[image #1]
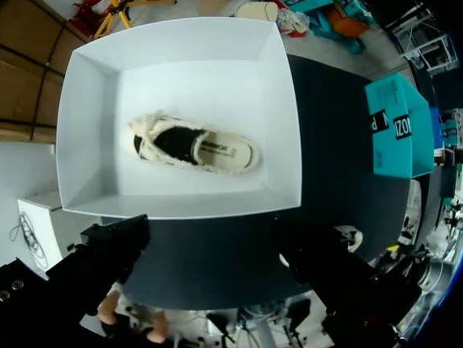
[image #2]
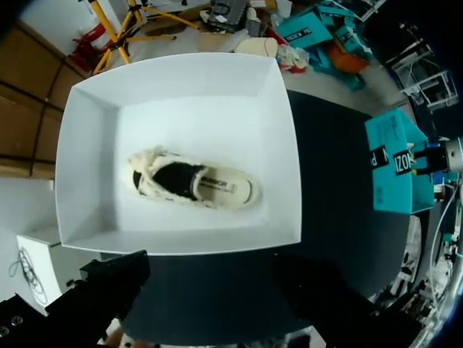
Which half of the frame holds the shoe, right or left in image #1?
left
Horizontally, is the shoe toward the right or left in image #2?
left
